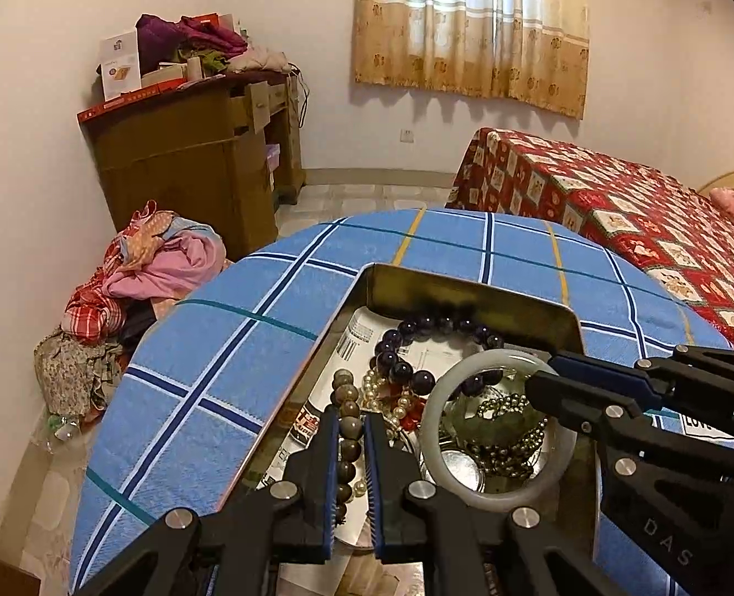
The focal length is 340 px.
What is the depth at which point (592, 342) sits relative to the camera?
232 mm

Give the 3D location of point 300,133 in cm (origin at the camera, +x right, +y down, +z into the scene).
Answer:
(-40.8, -106.1, 197.0)

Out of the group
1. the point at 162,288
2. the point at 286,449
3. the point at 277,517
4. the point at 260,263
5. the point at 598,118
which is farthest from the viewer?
the point at 598,118

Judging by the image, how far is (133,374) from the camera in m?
0.188

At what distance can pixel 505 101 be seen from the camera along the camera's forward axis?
5.889ft

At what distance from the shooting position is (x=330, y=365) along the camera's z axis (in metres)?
0.200

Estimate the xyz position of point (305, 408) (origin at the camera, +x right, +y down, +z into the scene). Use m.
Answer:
(-0.033, 0.060, 0.176)

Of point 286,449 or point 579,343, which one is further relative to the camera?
point 579,343

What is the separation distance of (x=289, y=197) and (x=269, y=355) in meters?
1.873

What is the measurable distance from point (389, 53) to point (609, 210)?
1670mm

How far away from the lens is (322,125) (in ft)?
6.403

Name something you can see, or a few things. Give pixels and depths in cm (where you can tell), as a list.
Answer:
- purple bead bracelet [433, 342]
- red patterned cover [621, 204]: 56.5 cm
- pearls [400, 412]: 17.3 cm
- open tin [472, 301]: 22.3 cm
- brown bead bracelet [348, 442]

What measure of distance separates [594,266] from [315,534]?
36.9 cm

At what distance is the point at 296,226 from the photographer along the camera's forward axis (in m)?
1.702

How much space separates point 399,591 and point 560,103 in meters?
2.445

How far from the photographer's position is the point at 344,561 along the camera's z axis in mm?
118

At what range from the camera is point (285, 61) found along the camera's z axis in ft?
4.055
